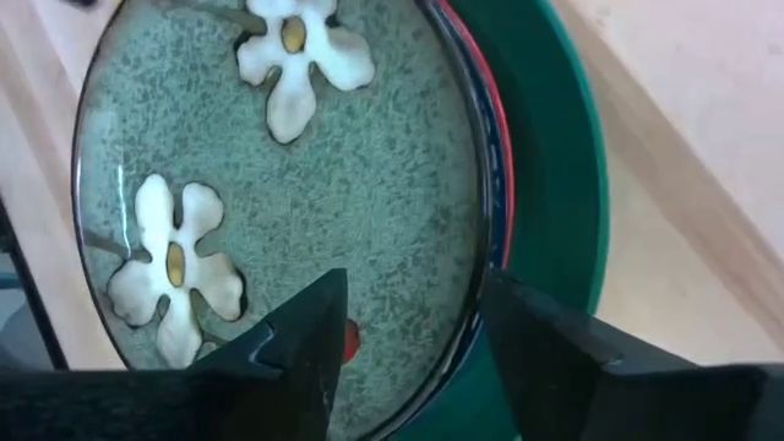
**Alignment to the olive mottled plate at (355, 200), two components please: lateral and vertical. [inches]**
Left 0.9 in / up 0.4 in

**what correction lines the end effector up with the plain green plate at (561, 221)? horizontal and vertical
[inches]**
Right 1.6 in / up 0.5 in

